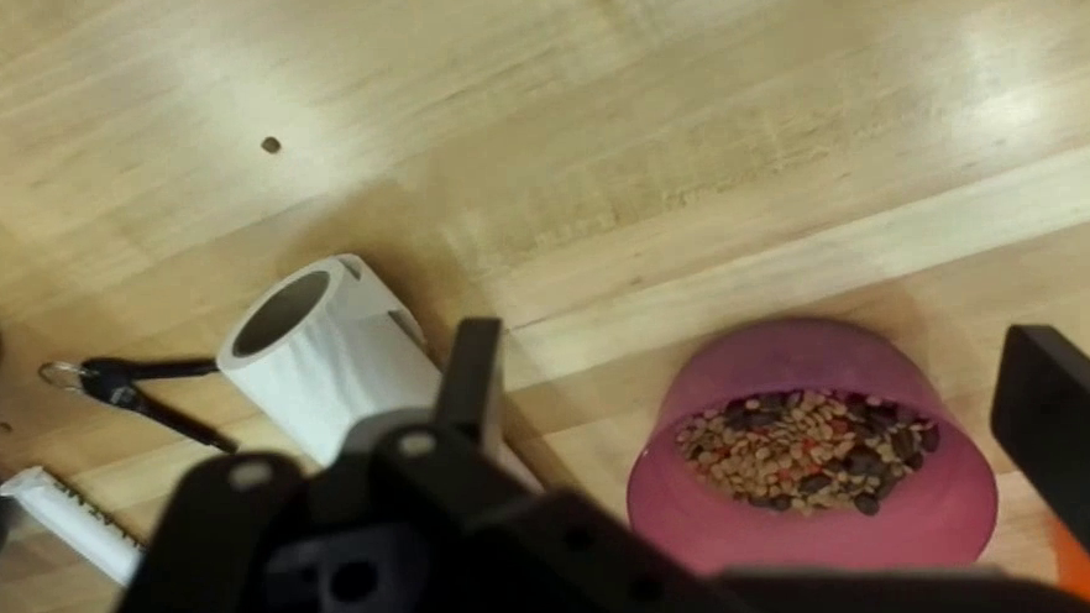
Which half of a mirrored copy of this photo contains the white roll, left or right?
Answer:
right
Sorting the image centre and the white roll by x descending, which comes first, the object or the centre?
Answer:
the centre
